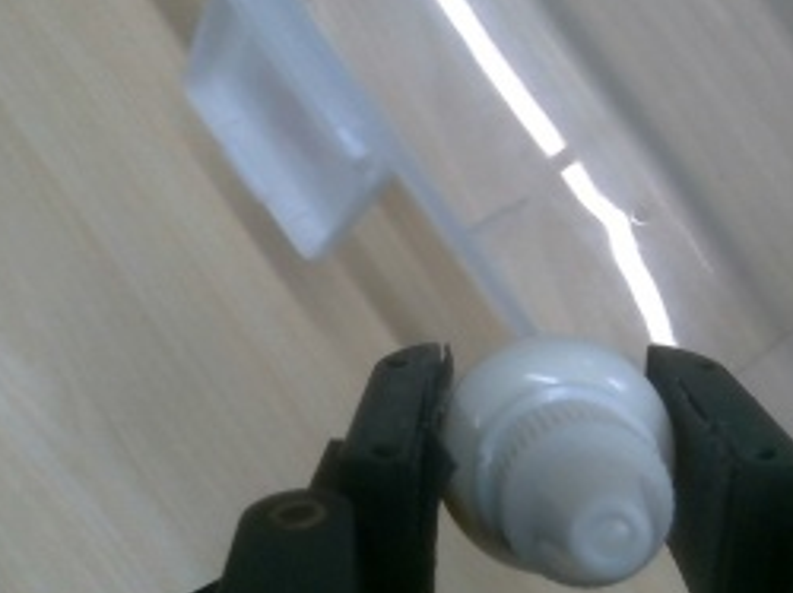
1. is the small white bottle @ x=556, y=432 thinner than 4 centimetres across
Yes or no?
yes
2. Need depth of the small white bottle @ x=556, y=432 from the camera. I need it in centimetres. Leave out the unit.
7.6
